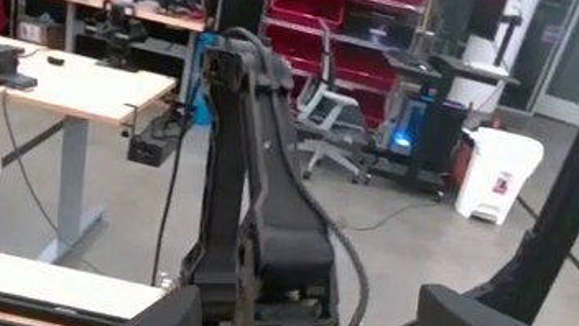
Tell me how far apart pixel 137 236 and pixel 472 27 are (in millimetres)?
2809

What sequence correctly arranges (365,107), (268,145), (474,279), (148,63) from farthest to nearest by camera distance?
(365,107)
(148,63)
(474,279)
(268,145)

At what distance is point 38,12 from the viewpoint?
14.096 ft

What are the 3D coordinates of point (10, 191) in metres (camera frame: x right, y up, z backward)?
(-1.446, -0.147, -2.686)

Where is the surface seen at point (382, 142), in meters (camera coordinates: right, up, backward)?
(0.718, 0.152, -4.246)

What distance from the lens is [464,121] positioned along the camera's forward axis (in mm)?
4015

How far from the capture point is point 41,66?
209.0cm

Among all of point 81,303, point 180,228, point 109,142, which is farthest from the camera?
point 109,142

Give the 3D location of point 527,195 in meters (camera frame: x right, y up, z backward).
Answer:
(1.888, -0.263, -4.318)

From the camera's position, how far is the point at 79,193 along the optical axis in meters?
2.26

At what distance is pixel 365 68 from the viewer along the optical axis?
4.34 metres

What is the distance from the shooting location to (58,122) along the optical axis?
3618mm

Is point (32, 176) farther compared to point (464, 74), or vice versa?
point (464, 74)

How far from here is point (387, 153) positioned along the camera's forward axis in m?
4.27

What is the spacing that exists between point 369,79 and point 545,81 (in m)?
1.90

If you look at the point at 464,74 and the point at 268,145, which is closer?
the point at 268,145

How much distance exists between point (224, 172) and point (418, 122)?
3.75 m

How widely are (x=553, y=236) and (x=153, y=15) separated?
353.5 cm

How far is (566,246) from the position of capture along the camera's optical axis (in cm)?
57.7

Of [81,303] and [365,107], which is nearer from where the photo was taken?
[81,303]

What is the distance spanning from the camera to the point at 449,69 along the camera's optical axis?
12.667 ft

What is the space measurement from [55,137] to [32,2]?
59.16 inches

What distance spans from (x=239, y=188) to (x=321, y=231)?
0.19m
